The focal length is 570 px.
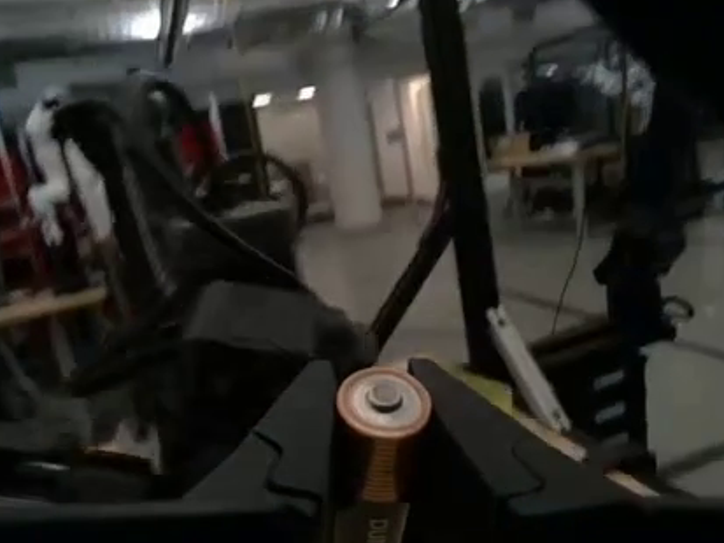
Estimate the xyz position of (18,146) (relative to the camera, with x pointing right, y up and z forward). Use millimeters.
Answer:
(-2161, 789, 3442)

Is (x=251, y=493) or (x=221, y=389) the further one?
(x=221, y=389)

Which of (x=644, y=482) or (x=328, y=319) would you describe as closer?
(x=328, y=319)

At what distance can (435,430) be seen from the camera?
82mm

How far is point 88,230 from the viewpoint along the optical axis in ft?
8.266

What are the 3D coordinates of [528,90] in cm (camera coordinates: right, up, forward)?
(151.2, 165.5, 533.5)

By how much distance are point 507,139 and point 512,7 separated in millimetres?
1179

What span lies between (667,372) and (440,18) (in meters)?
2.442

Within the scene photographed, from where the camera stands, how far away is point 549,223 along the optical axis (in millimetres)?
5376

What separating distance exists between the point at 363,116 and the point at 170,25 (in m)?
1.867

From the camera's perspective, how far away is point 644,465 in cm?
50.7

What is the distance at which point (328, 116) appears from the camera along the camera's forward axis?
5.297 m

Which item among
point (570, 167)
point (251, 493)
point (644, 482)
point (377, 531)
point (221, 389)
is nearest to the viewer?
point (251, 493)

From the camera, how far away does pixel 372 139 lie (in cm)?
539.6

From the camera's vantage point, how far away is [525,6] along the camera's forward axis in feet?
17.424

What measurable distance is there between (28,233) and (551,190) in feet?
14.072

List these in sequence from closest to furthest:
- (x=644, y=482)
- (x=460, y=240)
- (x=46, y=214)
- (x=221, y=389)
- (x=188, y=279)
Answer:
1. (x=221, y=389)
2. (x=188, y=279)
3. (x=644, y=482)
4. (x=460, y=240)
5. (x=46, y=214)

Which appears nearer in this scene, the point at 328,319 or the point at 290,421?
the point at 290,421

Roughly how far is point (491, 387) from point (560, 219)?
5.090 m

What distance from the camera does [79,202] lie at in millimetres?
2437

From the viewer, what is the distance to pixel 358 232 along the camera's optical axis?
5.412 metres

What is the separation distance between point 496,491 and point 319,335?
0.483 feet

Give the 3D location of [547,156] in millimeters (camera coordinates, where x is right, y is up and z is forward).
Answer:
(1638, 1015, 5174)
